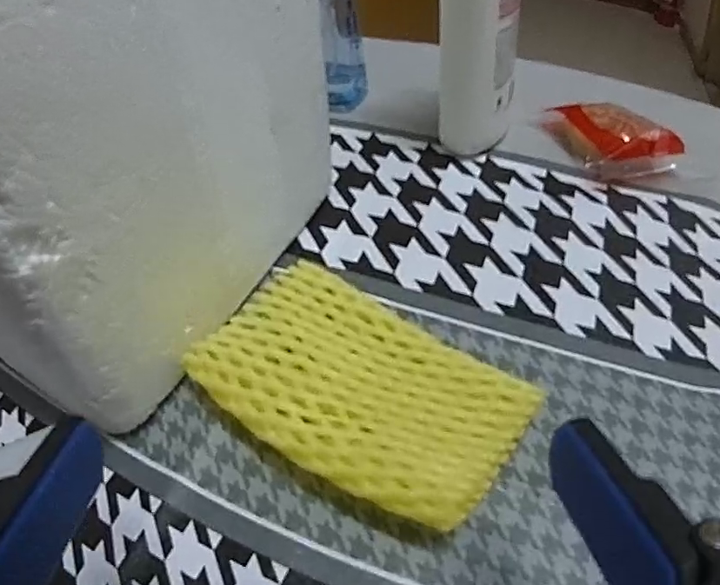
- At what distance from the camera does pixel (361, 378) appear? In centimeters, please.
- 17.4 centimeters
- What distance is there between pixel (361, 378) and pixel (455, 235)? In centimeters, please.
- 9.7 centimeters
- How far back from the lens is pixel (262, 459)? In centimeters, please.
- 17.0 centimeters
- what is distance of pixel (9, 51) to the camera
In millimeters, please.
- 87 millimeters
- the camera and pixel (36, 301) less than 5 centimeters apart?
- No
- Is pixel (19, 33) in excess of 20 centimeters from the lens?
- No
